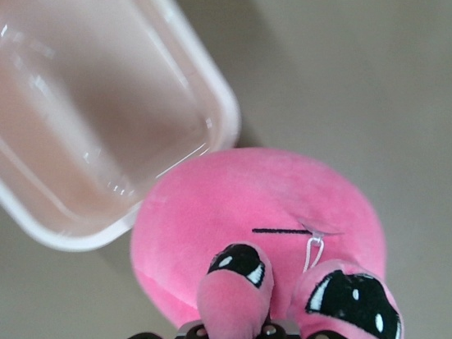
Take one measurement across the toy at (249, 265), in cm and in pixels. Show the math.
True span ≈ 15.8 cm
Edges: (136, 275), (385, 253)
Apparent span = √((385 − 136)² + (275 − 253)²) = 250 px
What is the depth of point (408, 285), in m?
0.502
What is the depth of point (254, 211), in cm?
19.2
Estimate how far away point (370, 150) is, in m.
0.469
